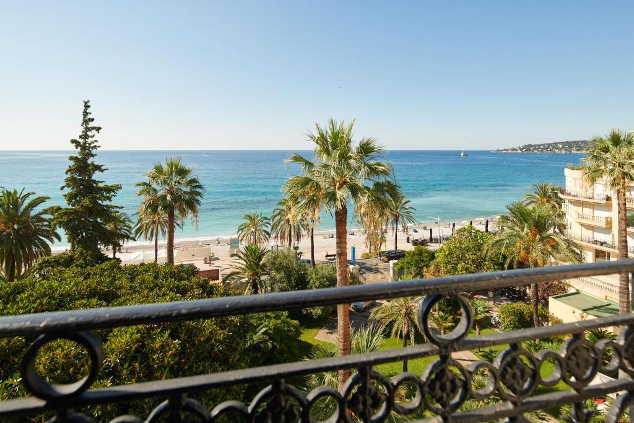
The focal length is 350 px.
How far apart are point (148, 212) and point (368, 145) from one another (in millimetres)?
14798

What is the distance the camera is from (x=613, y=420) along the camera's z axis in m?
1.50

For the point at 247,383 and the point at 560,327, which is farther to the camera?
the point at 560,327

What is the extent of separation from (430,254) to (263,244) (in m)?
20.3

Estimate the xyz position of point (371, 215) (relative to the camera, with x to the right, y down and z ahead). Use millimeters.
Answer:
(1540, 122, 9945)

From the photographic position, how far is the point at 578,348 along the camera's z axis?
146cm

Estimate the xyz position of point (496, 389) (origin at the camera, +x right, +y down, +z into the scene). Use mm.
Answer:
(698, 692, 1373)

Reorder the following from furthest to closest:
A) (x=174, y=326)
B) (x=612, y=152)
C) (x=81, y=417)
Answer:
(x=612, y=152) → (x=174, y=326) → (x=81, y=417)

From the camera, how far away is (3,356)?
6344mm

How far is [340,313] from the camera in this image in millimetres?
9812

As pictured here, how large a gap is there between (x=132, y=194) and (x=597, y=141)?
268ft

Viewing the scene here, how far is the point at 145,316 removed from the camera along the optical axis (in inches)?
41.1

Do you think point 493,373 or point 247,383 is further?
point 493,373

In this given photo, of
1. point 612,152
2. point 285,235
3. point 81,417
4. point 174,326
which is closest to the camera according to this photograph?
point 81,417

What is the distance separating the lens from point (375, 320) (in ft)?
59.7

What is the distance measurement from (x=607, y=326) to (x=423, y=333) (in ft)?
3.18

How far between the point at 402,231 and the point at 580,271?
54.0 meters

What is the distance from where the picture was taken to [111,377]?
244 inches

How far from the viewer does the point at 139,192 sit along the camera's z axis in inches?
782

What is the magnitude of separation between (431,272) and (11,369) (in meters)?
21.1

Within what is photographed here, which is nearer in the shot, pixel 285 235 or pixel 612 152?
pixel 612 152

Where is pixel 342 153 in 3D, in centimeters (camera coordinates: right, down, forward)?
(70, -159, 970)

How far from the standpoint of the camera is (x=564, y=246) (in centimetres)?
1720
